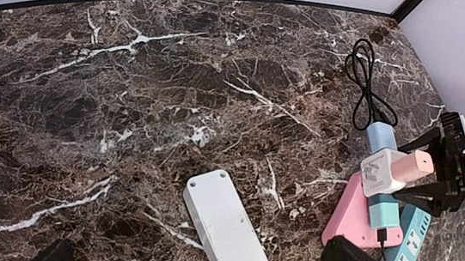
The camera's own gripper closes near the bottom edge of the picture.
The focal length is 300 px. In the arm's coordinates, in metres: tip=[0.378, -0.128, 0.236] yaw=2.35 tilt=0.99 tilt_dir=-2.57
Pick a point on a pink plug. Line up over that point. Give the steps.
Pink plug: pixel (412, 166)
Where the gripper would land: (139, 259)
Gap right in the image ≈ 0.295 m
Gap up in the image ≈ 0.077 m
Image right, in the arm's axes = (cos(yaw), sin(yaw)) = (cos(2.35), sin(2.35)) = (-0.703, 0.711)
Image up, in the arm's axes = (-sin(yaw), cos(yaw)) = (-0.711, -0.703)
Move = gap right × image right + gap up × image up = 0.295 × (-0.703, 0.711) + 0.077 × (-0.711, -0.703) = (-0.262, 0.156) m
Goal = tip + move = (0.378, -0.128) + (-0.262, 0.156) = (0.116, 0.028) m
Distance to move = √((-0.262)² + 0.156²) = 0.305 m
Already lined up (within 0.02 m)? 0.305 ≥ 0.02, so no
